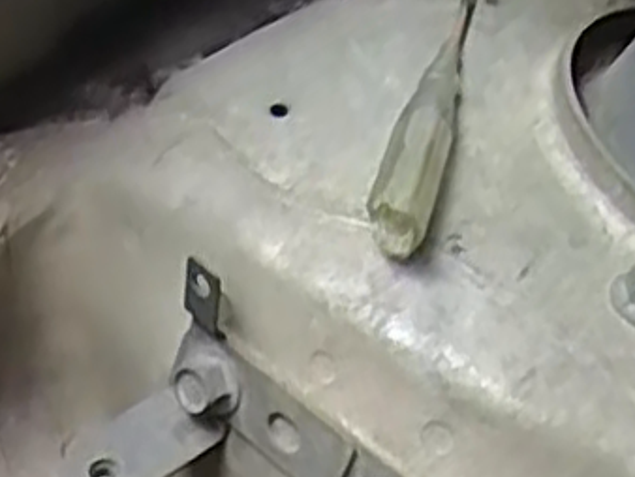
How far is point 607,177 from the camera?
275mm

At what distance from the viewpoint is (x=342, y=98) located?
0.972ft

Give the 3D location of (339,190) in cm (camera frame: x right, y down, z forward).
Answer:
(0.5, -1.1, 27.4)

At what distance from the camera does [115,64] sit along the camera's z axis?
1.059ft

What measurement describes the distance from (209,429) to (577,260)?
0.091m

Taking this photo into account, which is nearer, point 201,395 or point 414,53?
point 201,395

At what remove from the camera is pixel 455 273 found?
253mm

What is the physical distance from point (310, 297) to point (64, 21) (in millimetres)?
102

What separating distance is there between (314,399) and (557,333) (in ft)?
0.174

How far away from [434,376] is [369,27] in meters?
0.117

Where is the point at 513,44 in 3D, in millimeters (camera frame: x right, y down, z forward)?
(51, -50, 321)

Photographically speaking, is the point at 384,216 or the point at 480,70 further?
the point at 480,70

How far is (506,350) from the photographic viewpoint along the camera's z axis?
0.238 meters

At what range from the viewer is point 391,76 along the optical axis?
0.304 m

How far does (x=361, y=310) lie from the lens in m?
0.247

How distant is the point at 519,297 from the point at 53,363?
5.19 inches

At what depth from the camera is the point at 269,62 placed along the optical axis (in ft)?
1.018

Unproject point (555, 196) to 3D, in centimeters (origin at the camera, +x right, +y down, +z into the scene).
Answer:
(5.3, -0.9, 27.5)

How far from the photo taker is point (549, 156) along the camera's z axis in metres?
0.285
